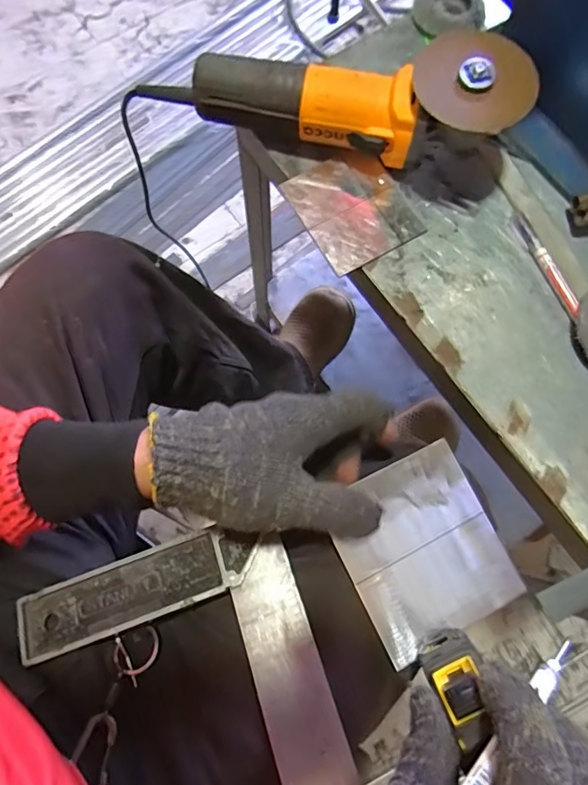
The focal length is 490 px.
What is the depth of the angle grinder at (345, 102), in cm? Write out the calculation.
Opposite edges: (198, 112), (539, 78)
True size ~ 31.0 cm
Size in pixels = sqrt((539 - 198)**2 + (112 - 78)**2) = 343 px
Depth = focal length * true size / size in pixels = 490 * 31.0 / 343 = 44.3 cm
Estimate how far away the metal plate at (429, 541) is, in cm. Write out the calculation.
Opposite edges: (377, 471), (463, 628)
True size ~ 11.8 cm
Size in pixels = sqrt((463 - 377)**2 + (628 - 471)**2) = 179 px
Depth = focal length * true size / size in pixels = 490 * 11.8 / 179 = 32.3 cm
